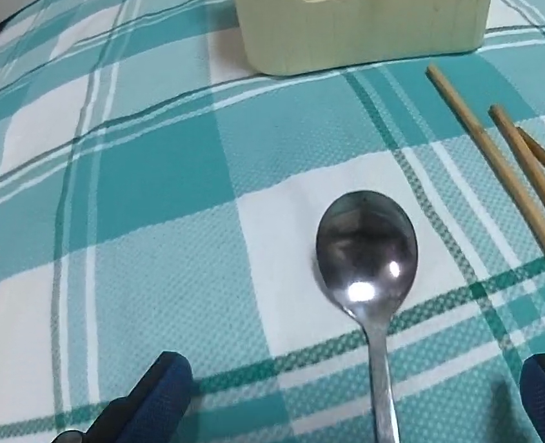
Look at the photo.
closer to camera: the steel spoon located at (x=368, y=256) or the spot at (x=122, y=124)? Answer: the steel spoon located at (x=368, y=256)
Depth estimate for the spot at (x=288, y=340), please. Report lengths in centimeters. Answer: approx. 13.4 cm
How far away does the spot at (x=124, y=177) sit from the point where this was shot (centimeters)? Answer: approx. 20.1 cm
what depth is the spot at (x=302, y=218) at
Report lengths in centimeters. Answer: approx. 16.3 cm
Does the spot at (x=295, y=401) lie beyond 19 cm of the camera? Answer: no
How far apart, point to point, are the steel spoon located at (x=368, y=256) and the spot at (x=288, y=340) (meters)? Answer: approx. 0.040 m
